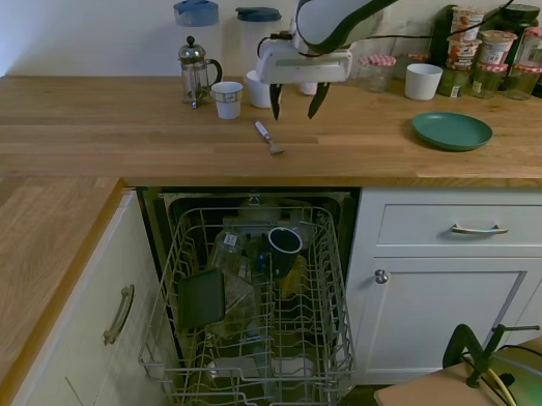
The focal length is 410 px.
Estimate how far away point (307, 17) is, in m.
0.634
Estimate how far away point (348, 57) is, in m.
0.834
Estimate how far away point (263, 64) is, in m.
0.803
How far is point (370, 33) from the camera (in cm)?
69.4
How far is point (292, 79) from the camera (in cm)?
84.5
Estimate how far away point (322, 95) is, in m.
0.906
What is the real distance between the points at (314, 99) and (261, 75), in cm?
15.4
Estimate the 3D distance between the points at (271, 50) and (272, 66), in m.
0.034
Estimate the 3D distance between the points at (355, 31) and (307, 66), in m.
0.189
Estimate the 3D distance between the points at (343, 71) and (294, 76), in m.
0.108
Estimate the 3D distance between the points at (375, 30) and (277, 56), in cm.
19.3
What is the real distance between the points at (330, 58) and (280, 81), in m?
0.111
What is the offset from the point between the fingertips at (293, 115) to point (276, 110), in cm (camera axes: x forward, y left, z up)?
-3.9, 4.1, 0.2
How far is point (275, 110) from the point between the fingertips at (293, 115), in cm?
5.7
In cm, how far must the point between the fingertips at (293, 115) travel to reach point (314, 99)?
5.8
